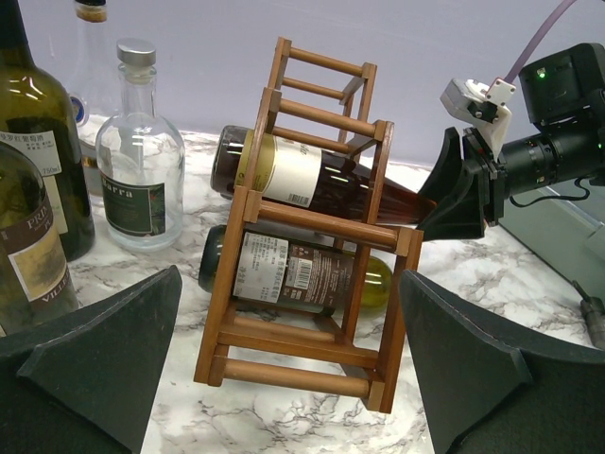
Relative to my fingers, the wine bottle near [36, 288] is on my left.
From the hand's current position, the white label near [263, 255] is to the left.
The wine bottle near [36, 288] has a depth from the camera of 299 millimetres.
